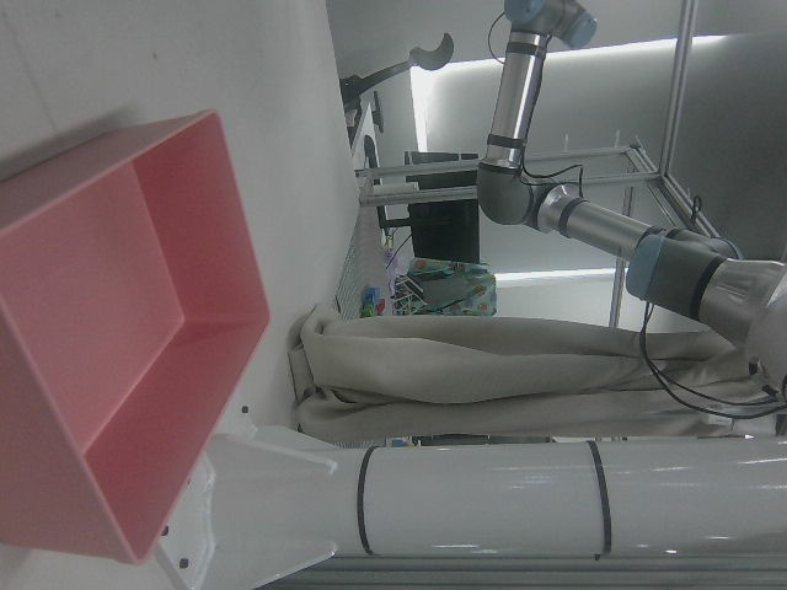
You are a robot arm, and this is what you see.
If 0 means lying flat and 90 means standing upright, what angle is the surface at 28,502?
About 87 deg.
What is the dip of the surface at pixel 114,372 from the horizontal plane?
About 1 deg.
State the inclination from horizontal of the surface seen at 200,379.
About 89 deg.
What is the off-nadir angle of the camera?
About 82 deg.
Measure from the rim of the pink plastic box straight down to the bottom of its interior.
About 3.9 inches.
